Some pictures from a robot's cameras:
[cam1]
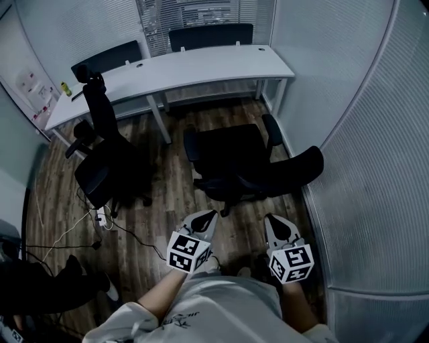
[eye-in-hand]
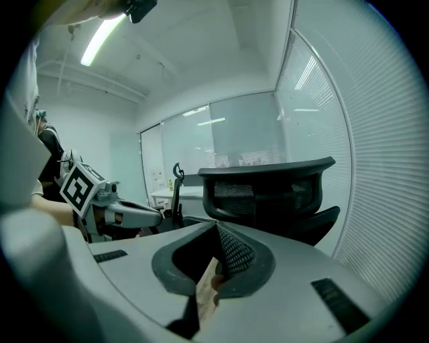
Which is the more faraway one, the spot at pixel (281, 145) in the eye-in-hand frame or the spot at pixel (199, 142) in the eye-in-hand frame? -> The farther one is the spot at pixel (199, 142) in the eye-in-hand frame.
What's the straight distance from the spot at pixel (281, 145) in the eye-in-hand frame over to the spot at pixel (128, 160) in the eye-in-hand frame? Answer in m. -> Looks like 3.57 metres.
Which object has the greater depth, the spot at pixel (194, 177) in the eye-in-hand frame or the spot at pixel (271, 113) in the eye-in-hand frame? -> I think the spot at pixel (194, 177) in the eye-in-hand frame.
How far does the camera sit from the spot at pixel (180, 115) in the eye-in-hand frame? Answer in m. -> That's 2.00 metres.
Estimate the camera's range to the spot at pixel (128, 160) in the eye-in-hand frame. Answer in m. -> The depth is 2.27 metres.
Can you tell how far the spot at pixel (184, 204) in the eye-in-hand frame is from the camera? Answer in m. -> About 2.15 metres from the camera.
